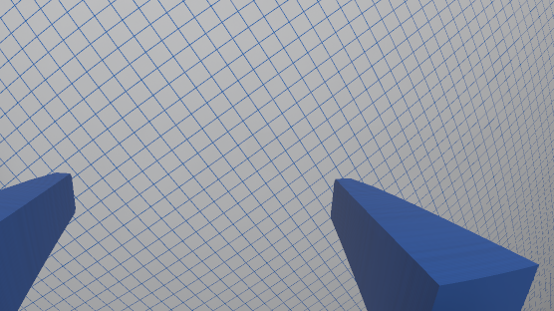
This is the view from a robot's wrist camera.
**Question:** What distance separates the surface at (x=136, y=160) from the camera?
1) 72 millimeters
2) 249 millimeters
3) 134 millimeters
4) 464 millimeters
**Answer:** 2) 249 millimeters

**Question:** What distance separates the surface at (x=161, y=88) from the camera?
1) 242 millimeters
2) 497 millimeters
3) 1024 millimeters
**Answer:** 1) 242 millimeters

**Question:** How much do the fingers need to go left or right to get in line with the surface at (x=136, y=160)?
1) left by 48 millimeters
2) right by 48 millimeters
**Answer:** 1) left by 48 millimeters

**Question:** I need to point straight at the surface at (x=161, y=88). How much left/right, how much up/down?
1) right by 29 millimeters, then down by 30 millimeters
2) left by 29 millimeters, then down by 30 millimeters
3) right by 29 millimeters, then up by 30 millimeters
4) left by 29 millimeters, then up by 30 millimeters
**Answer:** 4) left by 29 millimeters, then up by 30 millimeters

